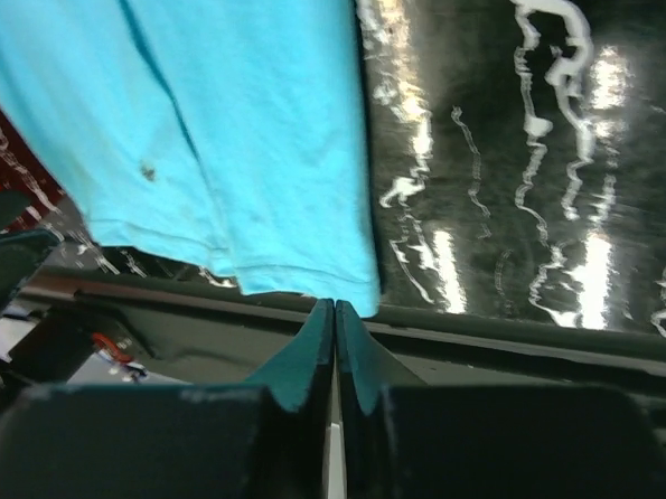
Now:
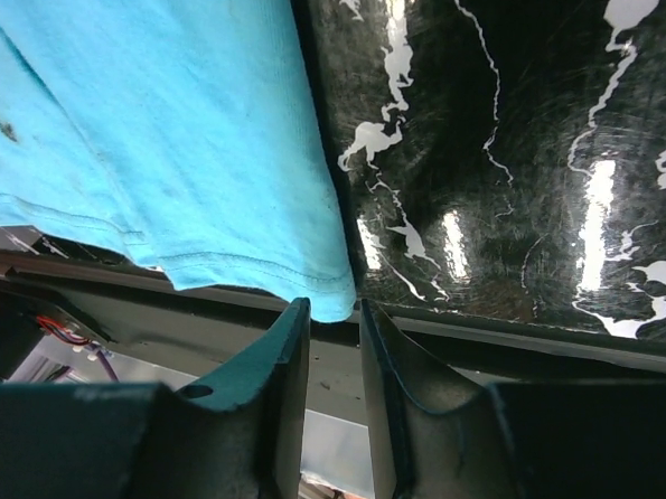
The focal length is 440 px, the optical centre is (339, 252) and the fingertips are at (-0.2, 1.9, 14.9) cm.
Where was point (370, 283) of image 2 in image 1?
[392, 289]
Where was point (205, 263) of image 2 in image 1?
[270, 273]
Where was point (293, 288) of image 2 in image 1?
[336, 290]
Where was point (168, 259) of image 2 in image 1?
[242, 269]
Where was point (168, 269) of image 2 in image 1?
[241, 277]
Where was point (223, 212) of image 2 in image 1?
[292, 233]
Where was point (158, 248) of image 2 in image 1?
[236, 261]
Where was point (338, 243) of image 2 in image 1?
[372, 257]
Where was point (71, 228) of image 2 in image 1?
[166, 247]
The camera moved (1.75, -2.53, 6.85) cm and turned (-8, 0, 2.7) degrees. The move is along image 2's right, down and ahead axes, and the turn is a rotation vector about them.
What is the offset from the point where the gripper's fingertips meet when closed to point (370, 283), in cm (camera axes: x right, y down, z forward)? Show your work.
Same point in image 1: (392, 289)
Lens distortion: small
Without the rotation = (392, 289) rotated by (8, 0, -2.7) degrees = (392, 225)
Disparity in y = 225 − 283 = -58 px
Pixels from centre = 225 − 252 = -27 px
Depth = (focal length × move down − pixels from centre × move ahead) ÷ disparity = (440 × (-2.53) − (-27) × 6.85) ÷ (-58) = (-1113.2 − (-184.95)) ÷ (-58) = -928.25 ÷ (-58) = 16.0 cm
Right of the camera = (x − centre x) × depth ÷ focal length = (370 − 339) × 16.0 ÷ 440 = 1.1 cm
Down from the camera = (y − centre y) × depth ÷ focal length = (283 − 252) × 16.0 ÷ 440 = 1.1 cm
Offset = (right, down, depth) − fingertips = (1.1, 1.1, 16.0) − (-0.2, 1.9, 14.9) = (1.3, -0.8, 1.1) cm
Is that point where the fingertips would close? maybe
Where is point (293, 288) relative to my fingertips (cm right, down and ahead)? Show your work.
Same point in image 1: (336, 290)
Lens distortion: small
Without the rotation = (336, 290) rotated by (8, 0, -2.7) degrees = (336, 229)
Disparity in y = 229 − 288 = -59 px
Pixels from centre = 229 − 252 = -23 px
Depth = (focal length × move down − pixels from centre × move ahead) ÷ disparity = (440 × (-2.53) − (-23) × 6.85) ÷ (-59) = (-1113.2 − (-157.55)) ÷ (-59) = -955.65 ÷ (-59) = 16.2 cm
Right of the camera = (x − centre x) × depth ÷ focal length = (293 − 339) × 16.2 ÷ 440 = -1.7 cm
Down from the camera = (y − centre y) × depth ÷ focal length = (288 − 252) × 16.2 ÷ 440 = 1.3 cm
Offset = (right, down, depth) − fingertips = (-1.7, 1.3, 16.2) − (-0.2, 1.9, 14.9) = (-1.5, -0.6, 1.3) cm
Is that point where the fingertips would close? maybe
